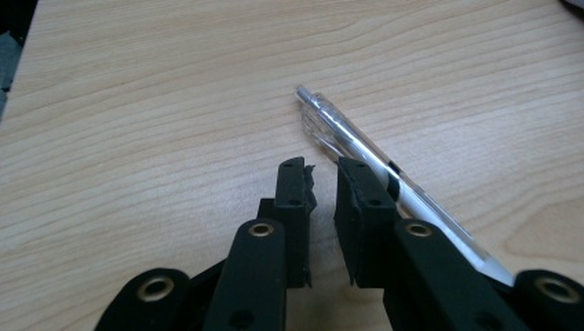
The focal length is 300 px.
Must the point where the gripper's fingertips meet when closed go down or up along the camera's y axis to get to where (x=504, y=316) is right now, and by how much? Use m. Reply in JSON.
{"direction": "down", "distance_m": 0.017}

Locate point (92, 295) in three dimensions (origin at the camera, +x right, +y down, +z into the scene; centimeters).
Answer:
(-7.0, 4.6, 10.5)

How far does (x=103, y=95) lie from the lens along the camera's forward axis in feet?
0.49

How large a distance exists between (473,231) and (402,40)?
0.10 metres

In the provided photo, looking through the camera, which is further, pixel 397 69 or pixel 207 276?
pixel 397 69

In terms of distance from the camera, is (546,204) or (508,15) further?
(508,15)

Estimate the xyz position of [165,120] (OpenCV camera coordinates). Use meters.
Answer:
(-0.059, -0.021, 0.140)

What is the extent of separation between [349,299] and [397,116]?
0.262 ft

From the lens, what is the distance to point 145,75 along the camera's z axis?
155 millimetres

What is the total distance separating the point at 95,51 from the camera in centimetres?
16.7

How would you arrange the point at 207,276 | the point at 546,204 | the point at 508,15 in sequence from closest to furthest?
1. the point at 207,276
2. the point at 546,204
3. the point at 508,15

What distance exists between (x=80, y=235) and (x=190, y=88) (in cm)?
8.0

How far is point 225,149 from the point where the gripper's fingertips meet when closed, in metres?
0.04

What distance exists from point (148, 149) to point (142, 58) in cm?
6.1

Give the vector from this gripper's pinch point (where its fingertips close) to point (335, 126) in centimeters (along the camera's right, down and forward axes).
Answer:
(0.7, -2.2, 0.8)

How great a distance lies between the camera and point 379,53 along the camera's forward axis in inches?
5.99

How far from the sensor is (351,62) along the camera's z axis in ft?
0.49

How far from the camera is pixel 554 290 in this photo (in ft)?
0.19

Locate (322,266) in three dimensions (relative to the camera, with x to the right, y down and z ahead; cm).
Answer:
(1.1, 3.6, 10.5)

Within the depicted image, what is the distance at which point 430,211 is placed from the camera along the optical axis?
0.10m

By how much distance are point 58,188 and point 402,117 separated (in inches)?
5.99

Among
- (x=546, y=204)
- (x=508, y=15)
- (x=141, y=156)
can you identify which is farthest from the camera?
(x=508, y=15)

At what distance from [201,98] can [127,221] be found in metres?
0.07

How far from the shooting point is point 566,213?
0.353 feet

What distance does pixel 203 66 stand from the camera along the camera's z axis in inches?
6.12

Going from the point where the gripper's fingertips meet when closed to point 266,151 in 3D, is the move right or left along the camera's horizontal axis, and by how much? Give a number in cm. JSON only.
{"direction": "left", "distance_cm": 2.1}

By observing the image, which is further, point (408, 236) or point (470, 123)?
point (470, 123)
